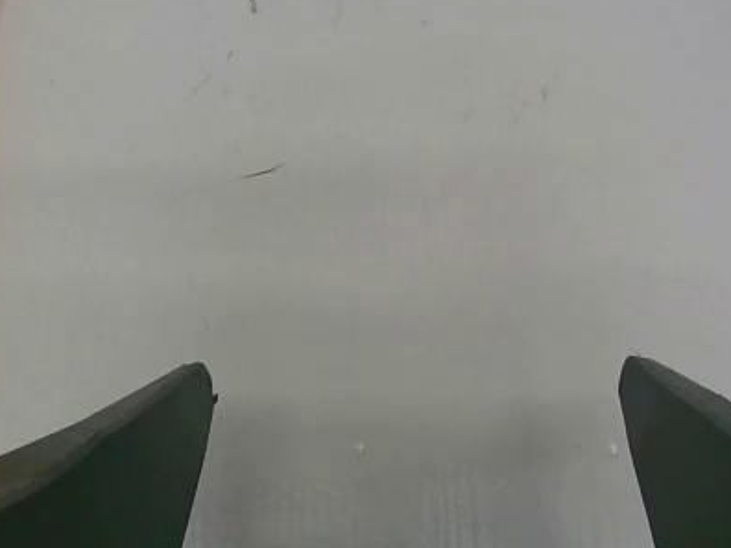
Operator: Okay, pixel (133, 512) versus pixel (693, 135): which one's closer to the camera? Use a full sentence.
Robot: In this photo, of pixel (133, 512) and pixel (693, 135), the one closer to the camera is pixel (133, 512).
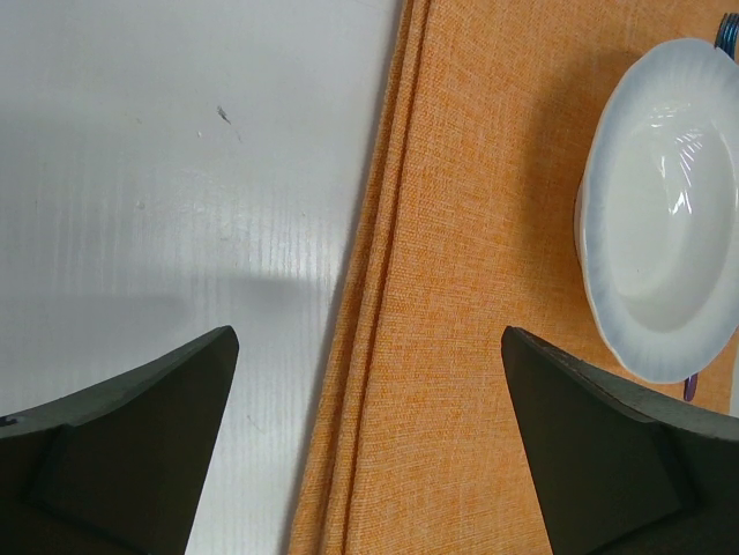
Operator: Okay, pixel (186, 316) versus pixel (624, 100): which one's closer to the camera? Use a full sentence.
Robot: In this photo, of pixel (186, 316) and pixel (624, 100), the one closer to the camera is pixel (186, 316).
